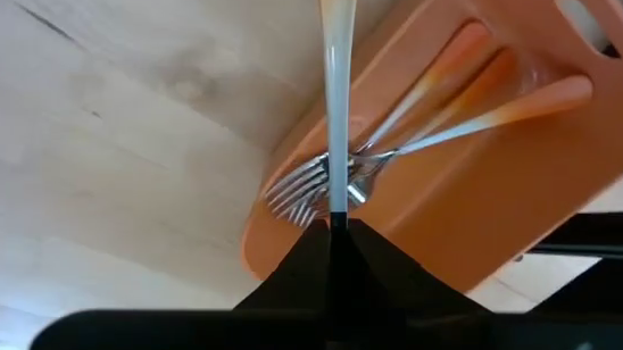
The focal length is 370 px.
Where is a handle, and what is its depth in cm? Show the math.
Location: (464, 52)
Edge pixels: (367, 149), (487, 30)
Size in pixels = √((487 - 367)² + (149 - 30)²) = 169 px
True size ≈ 10.6 cm
Depth = focal length · true size / size in pixels = 370 · 10.6 / 169 = 23.2 cm
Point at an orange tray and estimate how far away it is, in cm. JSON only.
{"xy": [472, 197], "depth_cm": 26.0}
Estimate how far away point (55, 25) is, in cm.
20.0
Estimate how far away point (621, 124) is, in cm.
20.5
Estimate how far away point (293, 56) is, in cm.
22.6
